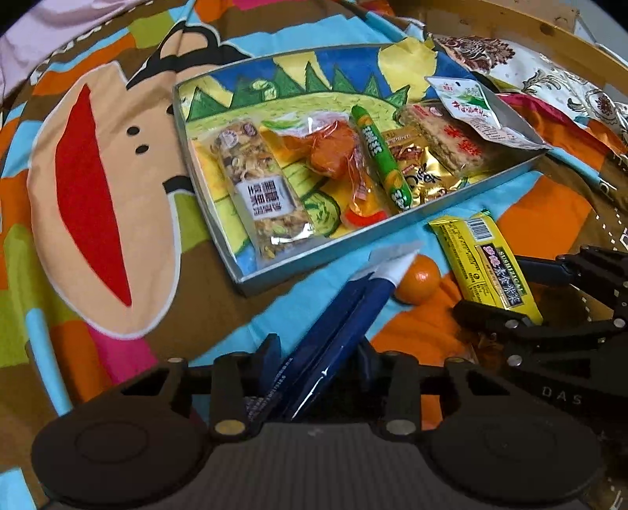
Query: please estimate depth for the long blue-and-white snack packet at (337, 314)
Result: approximately 14.5 cm
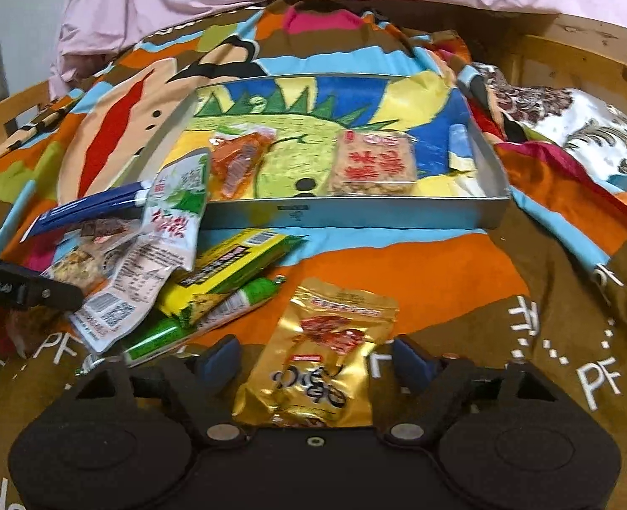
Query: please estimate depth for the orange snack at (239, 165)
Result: approximately 27.8 cm
